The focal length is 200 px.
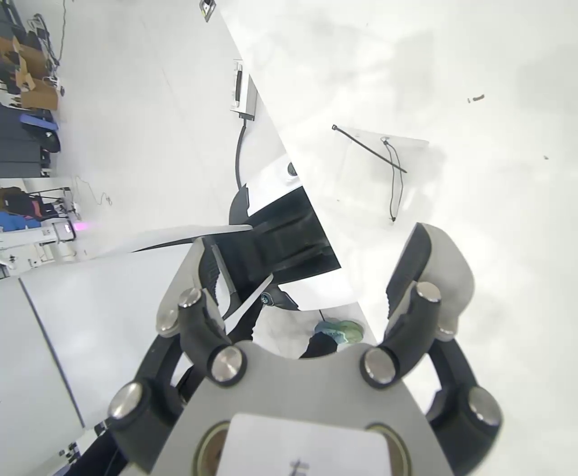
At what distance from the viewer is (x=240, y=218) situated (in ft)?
2.818

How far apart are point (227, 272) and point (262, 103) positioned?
3.084 ft

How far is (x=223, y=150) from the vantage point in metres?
1.371

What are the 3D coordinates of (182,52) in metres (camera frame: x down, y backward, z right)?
(-1.162, -1.377, -0.848)

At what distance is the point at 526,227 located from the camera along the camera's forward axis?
187mm

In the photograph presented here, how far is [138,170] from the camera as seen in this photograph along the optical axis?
2093mm

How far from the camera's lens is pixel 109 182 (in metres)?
2.530

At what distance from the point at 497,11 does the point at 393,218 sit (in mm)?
199

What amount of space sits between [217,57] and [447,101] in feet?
4.963

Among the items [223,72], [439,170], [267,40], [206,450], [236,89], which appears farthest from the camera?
[223,72]

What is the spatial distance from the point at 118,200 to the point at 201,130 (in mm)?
1920

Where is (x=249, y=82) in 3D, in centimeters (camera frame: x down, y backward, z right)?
(-74.0, -106.0, -29.9)

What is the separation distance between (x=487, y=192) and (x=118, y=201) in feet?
11.174

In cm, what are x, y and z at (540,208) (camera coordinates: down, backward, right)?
(-1.3, -18.0, 20.9)

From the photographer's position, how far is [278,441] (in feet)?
0.146

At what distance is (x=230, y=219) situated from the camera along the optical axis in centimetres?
90.9

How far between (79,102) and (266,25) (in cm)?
378.7

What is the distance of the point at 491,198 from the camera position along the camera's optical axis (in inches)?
7.73

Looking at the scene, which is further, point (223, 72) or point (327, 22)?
point (223, 72)

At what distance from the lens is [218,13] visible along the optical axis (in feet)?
3.789

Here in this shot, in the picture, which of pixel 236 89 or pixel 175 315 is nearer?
pixel 175 315

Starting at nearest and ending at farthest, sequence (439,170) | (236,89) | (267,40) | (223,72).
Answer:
1. (439,170)
2. (267,40)
3. (236,89)
4. (223,72)

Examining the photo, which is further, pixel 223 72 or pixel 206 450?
pixel 223 72
